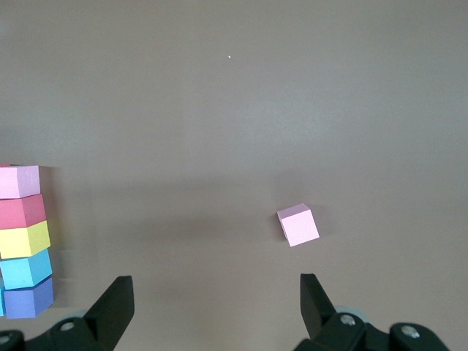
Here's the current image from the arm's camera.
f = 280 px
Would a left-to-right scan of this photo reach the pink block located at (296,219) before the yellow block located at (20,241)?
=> no
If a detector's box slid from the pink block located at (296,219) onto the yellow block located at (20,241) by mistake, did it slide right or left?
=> left
